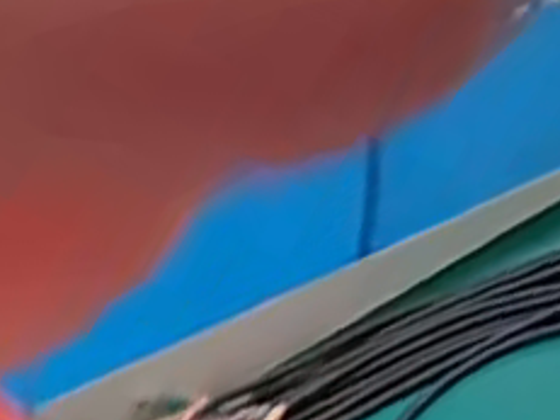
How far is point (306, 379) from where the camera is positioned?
70.4 cm

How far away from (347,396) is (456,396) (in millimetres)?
55

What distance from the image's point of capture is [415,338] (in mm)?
743

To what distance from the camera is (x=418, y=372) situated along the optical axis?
28.40 inches

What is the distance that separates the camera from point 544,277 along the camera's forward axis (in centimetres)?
79.0

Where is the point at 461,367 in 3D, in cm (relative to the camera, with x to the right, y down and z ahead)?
(9.5, 8.2, 72.5)

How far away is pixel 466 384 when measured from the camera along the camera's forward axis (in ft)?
2.335

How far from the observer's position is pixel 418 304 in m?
0.771

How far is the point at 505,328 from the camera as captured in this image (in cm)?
75.4

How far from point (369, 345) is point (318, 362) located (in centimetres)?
3.4

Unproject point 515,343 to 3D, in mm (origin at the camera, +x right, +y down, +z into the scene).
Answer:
(125, 71, 741)

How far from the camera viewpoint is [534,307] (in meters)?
0.768

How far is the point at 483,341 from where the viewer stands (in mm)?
744

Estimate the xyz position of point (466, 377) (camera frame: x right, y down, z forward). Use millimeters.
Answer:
(96, 86, 718)

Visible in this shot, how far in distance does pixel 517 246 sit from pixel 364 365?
0.479 ft
